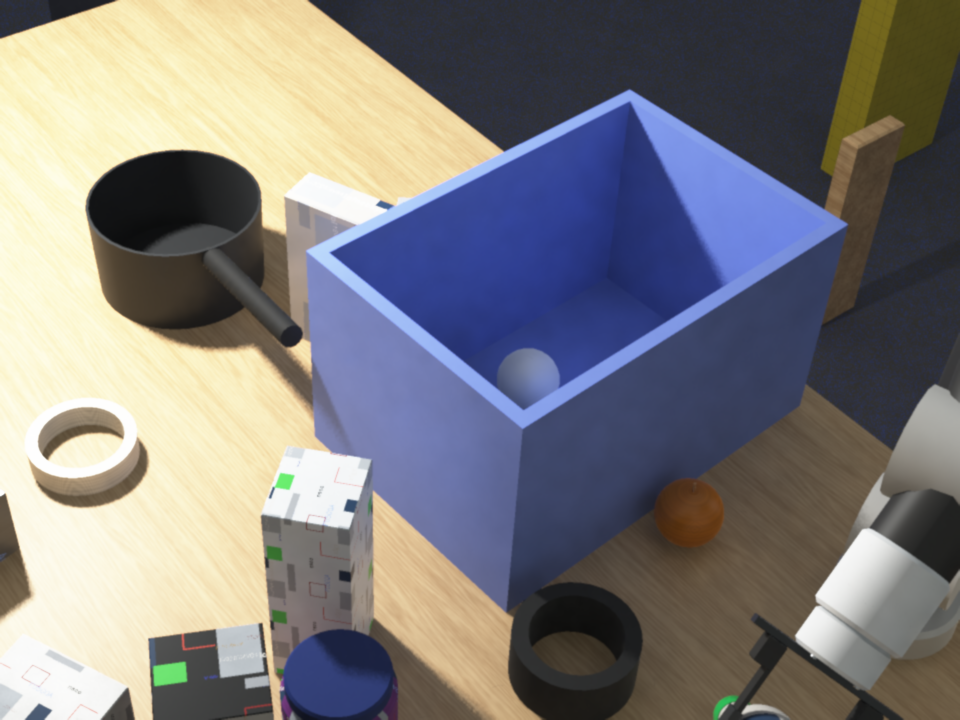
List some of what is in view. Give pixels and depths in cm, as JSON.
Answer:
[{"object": "pot", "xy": [179, 221], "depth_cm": 159.8}]

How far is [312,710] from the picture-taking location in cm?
104.1

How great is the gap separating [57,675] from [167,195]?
2.268 ft

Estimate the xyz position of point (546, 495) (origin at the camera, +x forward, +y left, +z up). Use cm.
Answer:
(118.9, -5.2, -10.6)

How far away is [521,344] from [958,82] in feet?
7.506

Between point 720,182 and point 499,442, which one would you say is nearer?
point 499,442

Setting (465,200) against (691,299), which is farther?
(691,299)

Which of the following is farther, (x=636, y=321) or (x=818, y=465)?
(x=636, y=321)

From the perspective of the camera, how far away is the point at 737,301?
4.040ft

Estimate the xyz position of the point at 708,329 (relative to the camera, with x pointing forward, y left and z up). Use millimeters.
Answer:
(1223, -184, 25)

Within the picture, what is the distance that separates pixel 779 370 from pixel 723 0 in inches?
97.02

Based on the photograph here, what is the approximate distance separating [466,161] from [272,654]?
0.689 metres

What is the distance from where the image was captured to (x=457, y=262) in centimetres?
137.1

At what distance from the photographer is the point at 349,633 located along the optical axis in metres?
1.088

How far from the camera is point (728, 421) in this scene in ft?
4.436

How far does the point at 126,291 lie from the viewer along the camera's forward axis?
1466 millimetres

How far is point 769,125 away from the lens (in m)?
3.276

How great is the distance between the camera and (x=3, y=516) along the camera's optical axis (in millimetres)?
1246
